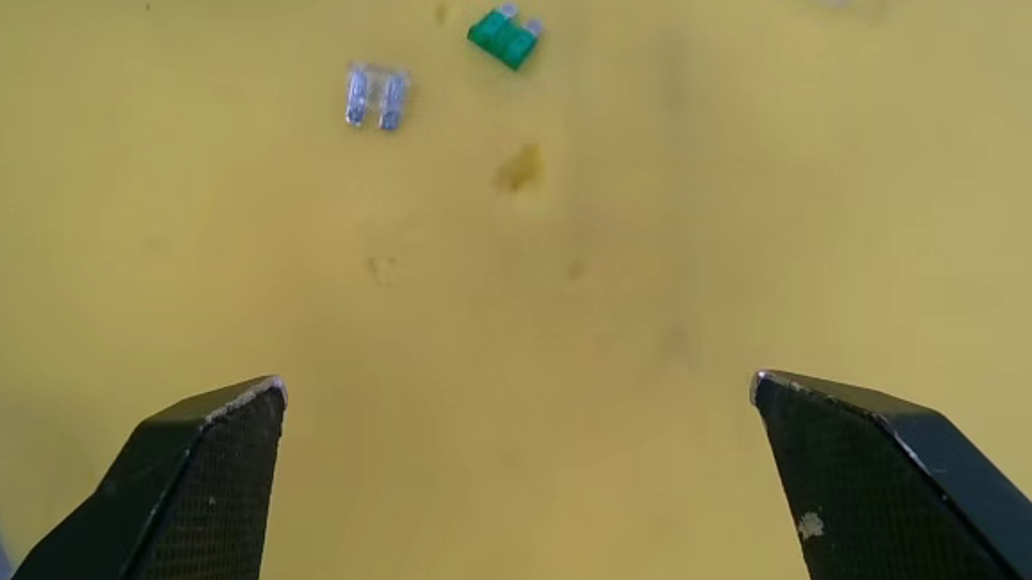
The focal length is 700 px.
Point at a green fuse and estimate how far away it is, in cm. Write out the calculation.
Pixel: (498, 34)
Endpoints: (485, 18), (532, 49)
Size in the image = √((532 - 485)² + (49 - 18)²) = 56 px
Actual size ≈ 1.7 cm
Distance = focal length · actual size / size in the image = 700 · 1.7 / 56 = 21.2 cm
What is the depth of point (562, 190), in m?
0.200
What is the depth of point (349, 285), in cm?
18.3
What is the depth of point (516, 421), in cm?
17.6
